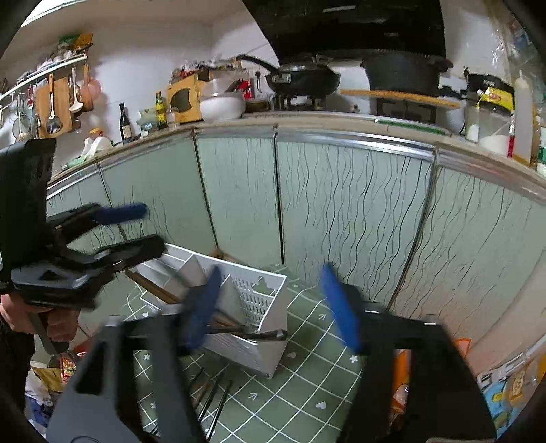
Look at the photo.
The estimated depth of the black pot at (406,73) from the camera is 423 millimeters.
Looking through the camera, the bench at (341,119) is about 460 millimeters away.
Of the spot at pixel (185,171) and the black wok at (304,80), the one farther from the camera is the spot at pixel (185,171).
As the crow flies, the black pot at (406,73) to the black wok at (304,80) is 371 millimeters.
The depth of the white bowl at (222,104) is 684 millimeters.
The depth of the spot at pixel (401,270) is 497 millimeters.
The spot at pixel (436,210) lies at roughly 367 millimeters from the camera.
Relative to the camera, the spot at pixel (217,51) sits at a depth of 1187 millimeters.
